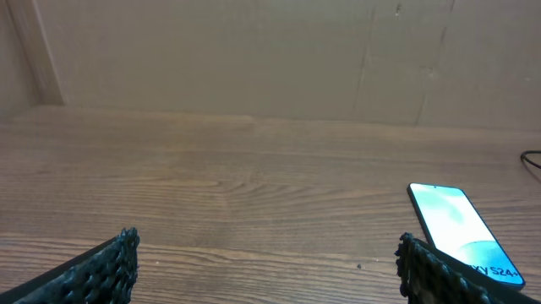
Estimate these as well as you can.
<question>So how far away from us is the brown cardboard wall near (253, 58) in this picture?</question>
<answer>about 571 mm</answer>
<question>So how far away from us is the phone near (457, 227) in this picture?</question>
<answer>about 332 mm</answer>
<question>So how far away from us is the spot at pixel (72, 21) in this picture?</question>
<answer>about 549 mm</answer>
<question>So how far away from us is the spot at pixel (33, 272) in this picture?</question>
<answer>about 271 mm</answer>
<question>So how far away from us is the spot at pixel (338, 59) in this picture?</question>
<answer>about 565 mm</answer>
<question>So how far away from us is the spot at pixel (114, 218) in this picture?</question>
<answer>about 338 mm</answer>
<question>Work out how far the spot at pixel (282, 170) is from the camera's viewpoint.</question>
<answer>about 441 mm</answer>
